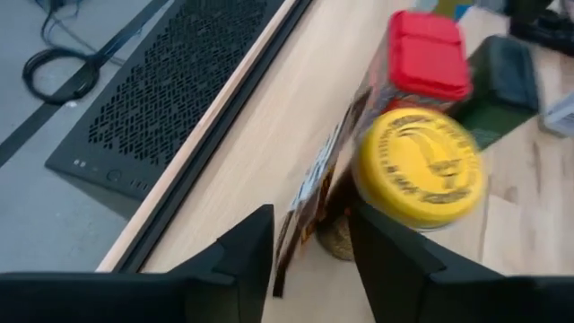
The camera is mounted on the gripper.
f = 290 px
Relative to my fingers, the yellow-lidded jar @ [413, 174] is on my right.
